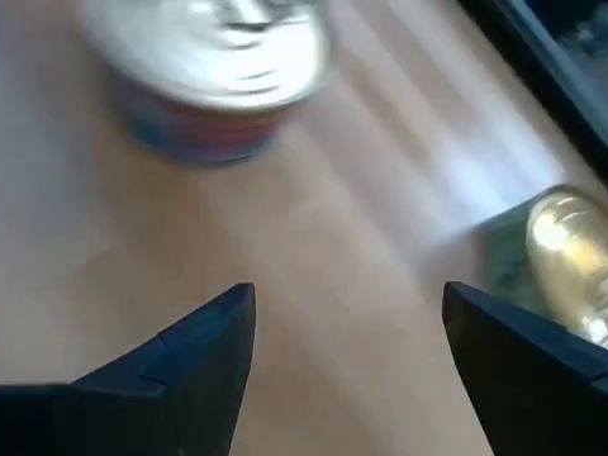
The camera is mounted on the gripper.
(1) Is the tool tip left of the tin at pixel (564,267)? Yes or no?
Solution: Yes
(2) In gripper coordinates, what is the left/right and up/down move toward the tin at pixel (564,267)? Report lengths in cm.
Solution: Right 10.3 cm, then down 2.8 cm
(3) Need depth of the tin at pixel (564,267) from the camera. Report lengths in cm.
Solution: 18.9 cm
